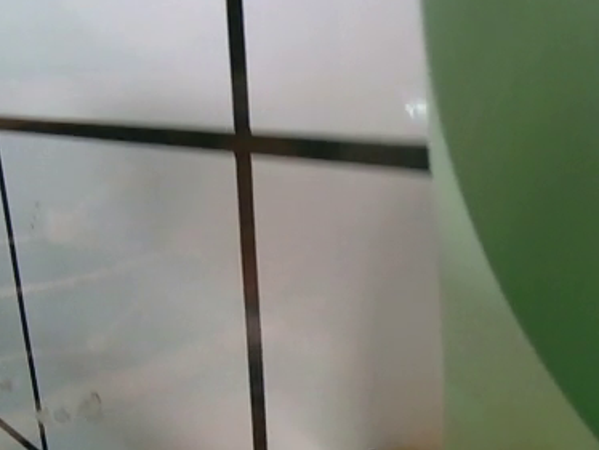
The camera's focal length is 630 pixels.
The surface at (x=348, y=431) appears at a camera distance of 3.8 inches.
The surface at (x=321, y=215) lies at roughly 3.7 inches from the camera.
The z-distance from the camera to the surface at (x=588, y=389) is 2.7 inches.
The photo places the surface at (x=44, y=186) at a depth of 6.2 inches.
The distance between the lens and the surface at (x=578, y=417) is 2.7 inches.
